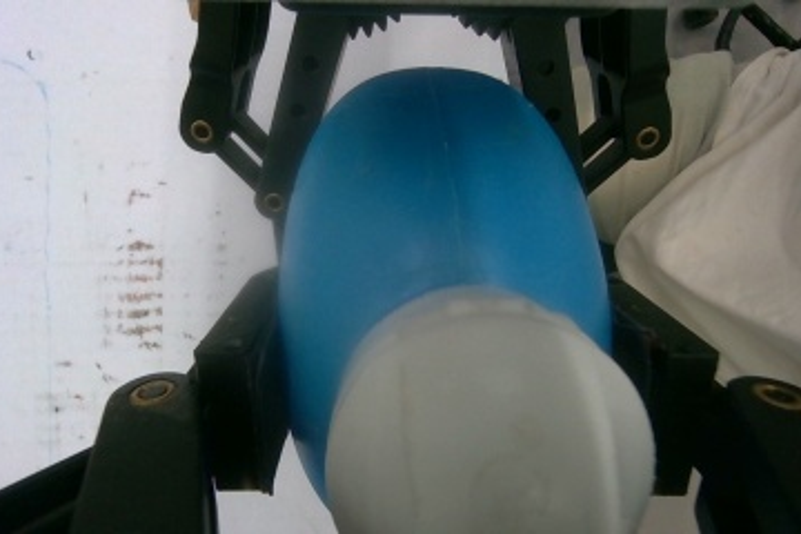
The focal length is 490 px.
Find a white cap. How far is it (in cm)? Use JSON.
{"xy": [490, 439], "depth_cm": 4.9}
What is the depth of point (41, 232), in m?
0.319
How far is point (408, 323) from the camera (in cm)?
5.7
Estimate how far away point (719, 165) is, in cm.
37.5
